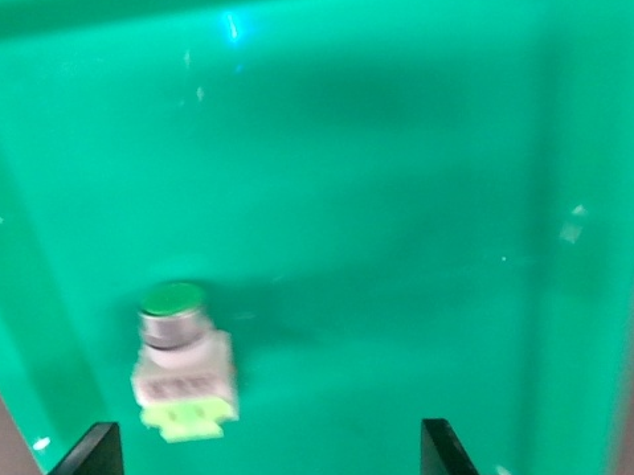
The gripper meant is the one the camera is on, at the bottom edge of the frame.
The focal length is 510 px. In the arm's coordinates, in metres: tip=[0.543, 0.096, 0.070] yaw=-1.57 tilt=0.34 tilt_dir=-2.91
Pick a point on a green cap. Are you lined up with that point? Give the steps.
Green cap: pixel (172, 299)
Going straight down, the gripper lands at: (269, 326)
Offset right in the picture ≈ -0.039 m
Offset up in the picture ≈ 0.023 m
Picture right, in the arm's axes = (cos(yaw), sin(yaw)) = (cos(-1.57), sin(-1.57)) = (0.001, -1.000)
Picture up, in the arm's axes = (-sin(yaw), cos(yaw)) = (1.000, 0.001)
Move = offset right × picture right + offset up × picture up = -0.039 × (0.001, -1.000) + 0.023 × (1.000, 0.001) = (0.023, 0.039) m
New position = tip + move = (0.543, 0.096) + (0.023, 0.039) = (0.566, 0.135) m
Distance to move = √(0.023² + 0.039²) = 0.045 m
Lined up (within 0.02 m)? 0.045 ≥ 0.02, so no
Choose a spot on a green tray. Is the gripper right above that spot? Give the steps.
Green tray: pixel (408, 136)
Going straight down, the gripper lands at: (269, 326)
Offset right in the picture ≈ 0.060 m
Offset up in the picture ≈ 0.085 m
Picture right, in the arm's axes = (cos(yaw), sin(yaw)) = (cos(-1.57), sin(-1.57)) = (0.001, -1.000)
Picture up, in the arm's axes = (-sin(yaw), cos(yaw)) = (1.000, 0.001)
Move = offset right × picture right + offset up × picture up = 0.060 × (0.001, -1.000) + 0.085 × (1.000, 0.001) = (0.085, -0.060) m
New position = tip + move = (0.543, 0.096) + (0.085, -0.060) = (0.628, 0.036) m
Distance to move = √(0.085² + (-0.060)²) = 0.104 m
Lined up (within 0.02 m)? 0.104 ≥ 0.02, so no
